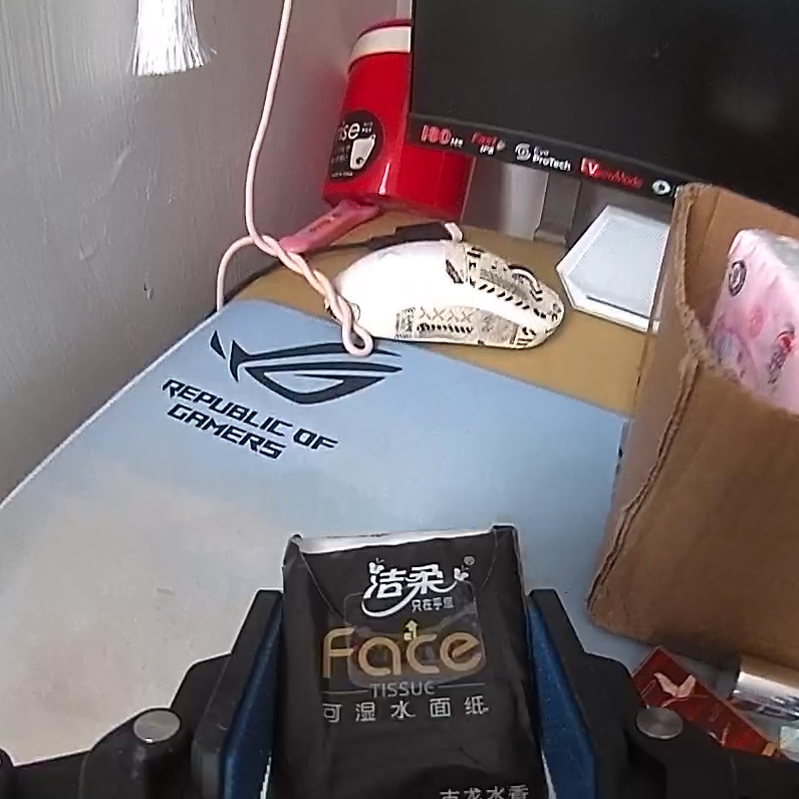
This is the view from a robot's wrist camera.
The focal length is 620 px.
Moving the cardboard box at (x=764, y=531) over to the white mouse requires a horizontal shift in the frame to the left.
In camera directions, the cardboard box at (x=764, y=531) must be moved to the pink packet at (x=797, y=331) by 0.5 inches right, 2.0 inches up and 0.0 inches forward.
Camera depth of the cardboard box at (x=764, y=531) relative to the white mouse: closer.
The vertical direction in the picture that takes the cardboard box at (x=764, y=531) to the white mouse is up.
